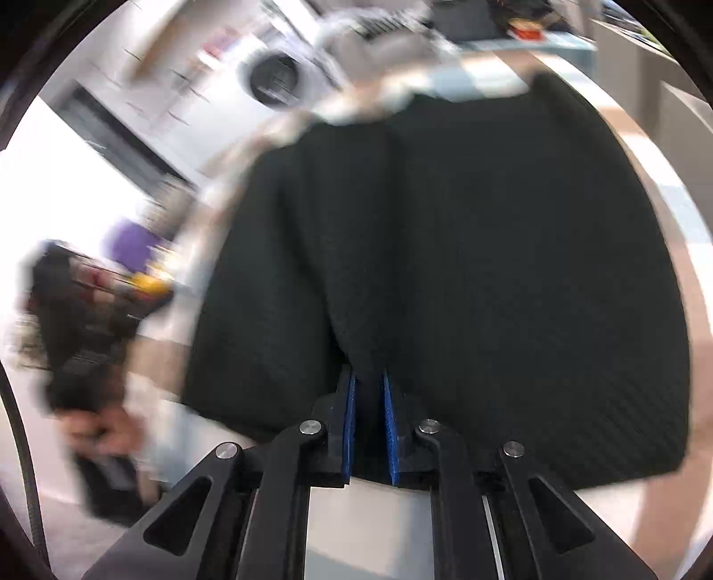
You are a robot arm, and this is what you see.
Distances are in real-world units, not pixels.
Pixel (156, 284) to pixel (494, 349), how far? ~40.9 in.
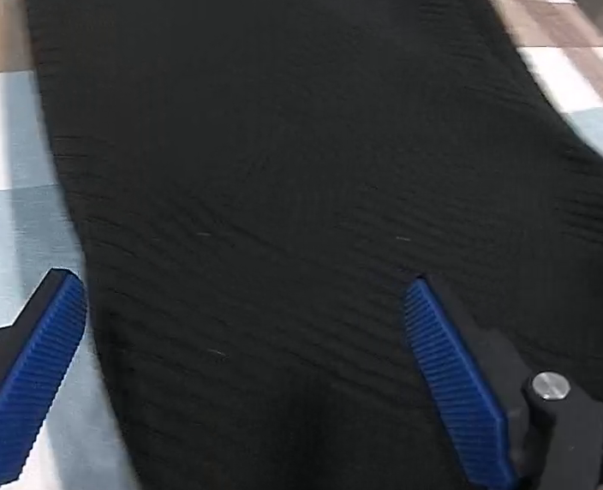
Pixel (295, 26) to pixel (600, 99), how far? ~11.0 in.
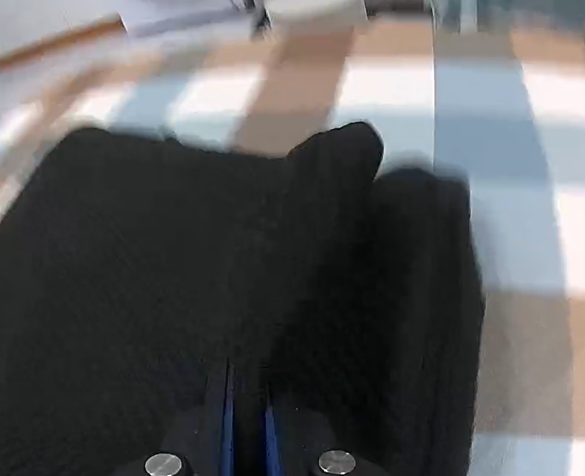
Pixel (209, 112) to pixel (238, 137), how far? ~1.7 in.
